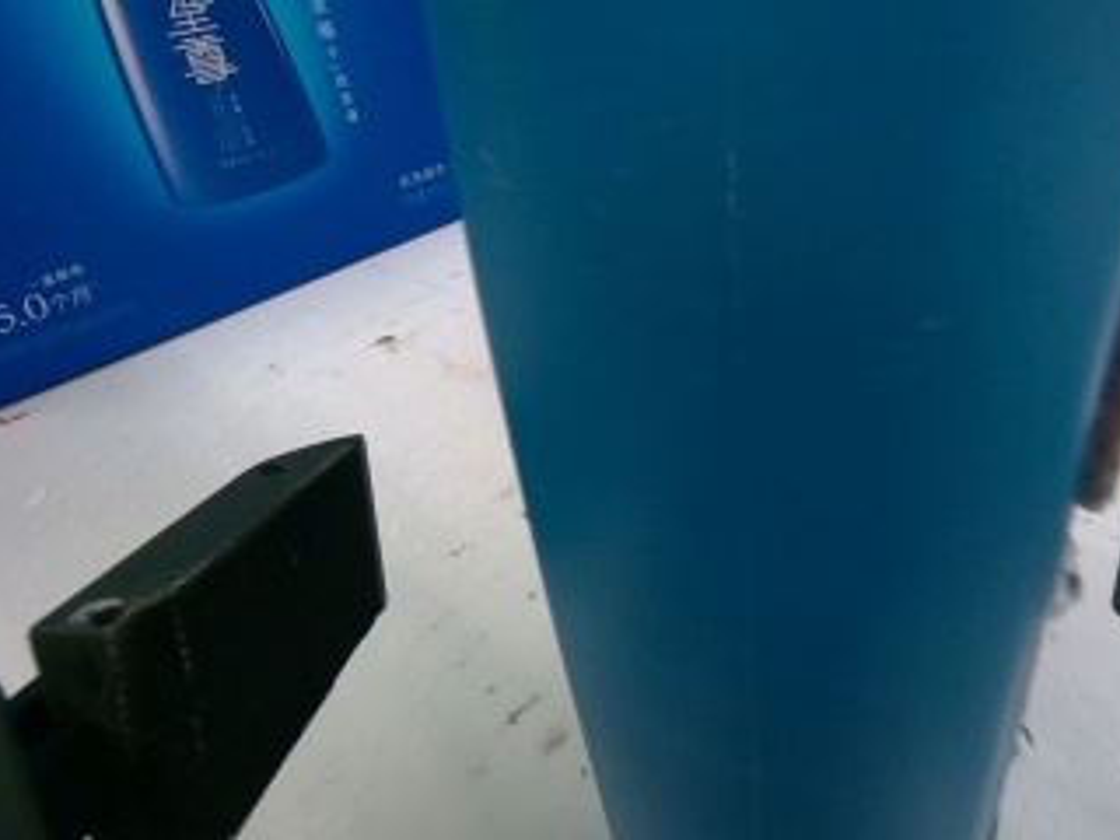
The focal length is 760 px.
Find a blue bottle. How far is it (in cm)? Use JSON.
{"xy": [218, 96], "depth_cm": 29.8}
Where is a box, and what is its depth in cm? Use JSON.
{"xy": [194, 148], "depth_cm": 29.8}
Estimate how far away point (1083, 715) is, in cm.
14.3
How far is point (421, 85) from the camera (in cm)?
35.8
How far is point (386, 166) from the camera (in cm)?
35.8
